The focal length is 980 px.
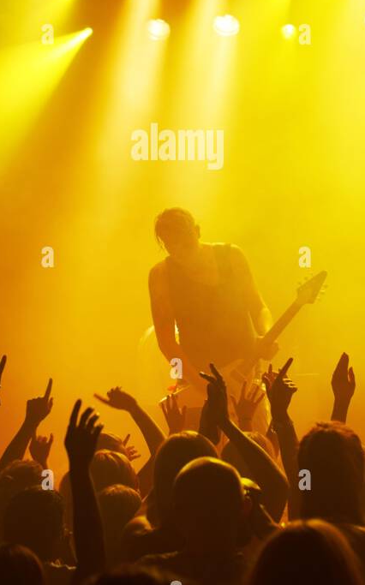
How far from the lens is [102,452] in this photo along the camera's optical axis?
3838 mm

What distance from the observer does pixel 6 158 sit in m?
10.6

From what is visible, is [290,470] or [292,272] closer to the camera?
[290,470]

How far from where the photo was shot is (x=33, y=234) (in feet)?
35.8

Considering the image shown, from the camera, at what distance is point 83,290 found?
11.3 m

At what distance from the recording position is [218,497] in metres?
2.42

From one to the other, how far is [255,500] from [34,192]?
27.6 feet

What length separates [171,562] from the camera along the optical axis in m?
2.49

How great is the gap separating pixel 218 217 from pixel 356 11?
9.47 ft

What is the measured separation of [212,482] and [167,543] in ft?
1.26

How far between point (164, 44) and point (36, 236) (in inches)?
102

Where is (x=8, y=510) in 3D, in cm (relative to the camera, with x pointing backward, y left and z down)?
(-289, 50, 62)

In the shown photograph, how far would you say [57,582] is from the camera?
2.90 m

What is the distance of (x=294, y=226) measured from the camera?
37.9 feet

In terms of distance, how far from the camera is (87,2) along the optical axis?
32.6ft

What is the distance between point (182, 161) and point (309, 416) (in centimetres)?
357

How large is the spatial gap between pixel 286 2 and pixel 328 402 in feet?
13.8

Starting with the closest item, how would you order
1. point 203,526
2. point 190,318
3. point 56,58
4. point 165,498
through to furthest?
point 203,526
point 165,498
point 190,318
point 56,58

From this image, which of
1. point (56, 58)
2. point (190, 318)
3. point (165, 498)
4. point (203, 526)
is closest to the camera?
point (203, 526)

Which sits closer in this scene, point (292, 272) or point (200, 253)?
point (200, 253)

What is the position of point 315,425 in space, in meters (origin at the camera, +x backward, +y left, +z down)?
(-3.01, -0.40, 0.39)

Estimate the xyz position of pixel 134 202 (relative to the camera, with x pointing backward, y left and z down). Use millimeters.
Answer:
(-11512, 571, -1062)
